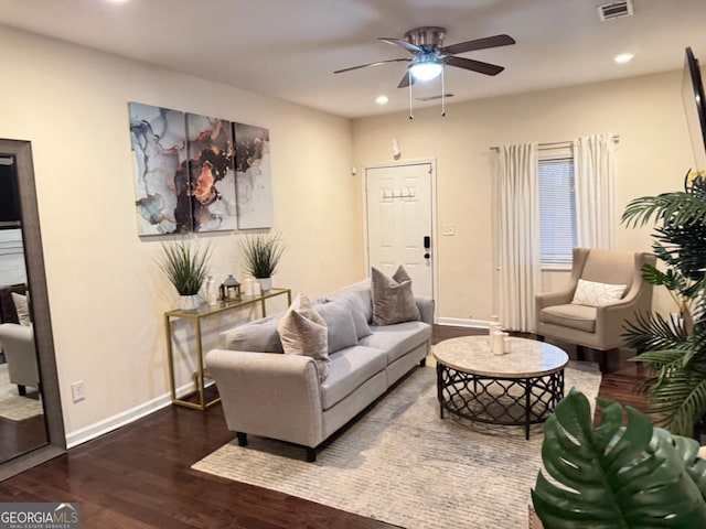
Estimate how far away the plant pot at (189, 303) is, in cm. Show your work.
Endpoints: (177, 303), (201, 301)
Physical size ≈ 18.9 cm
Size in pixels = √((201 - 177)² + (303 - 301)²) = 24 px
Focal length ≈ 470 px
Depth = focal length × physical size / size in pixels = 470 × 18.9 / 24 = 370.1 cm
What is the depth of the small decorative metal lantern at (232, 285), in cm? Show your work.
Endpoints: (231, 274), (231, 299)
Physical size ≈ 22.9 cm
Size in pixels = 299 - 274 = 25 px
Depth = focal length × physical size / size in pixels = 470 × 22.9 / 25 = 430.5 cm
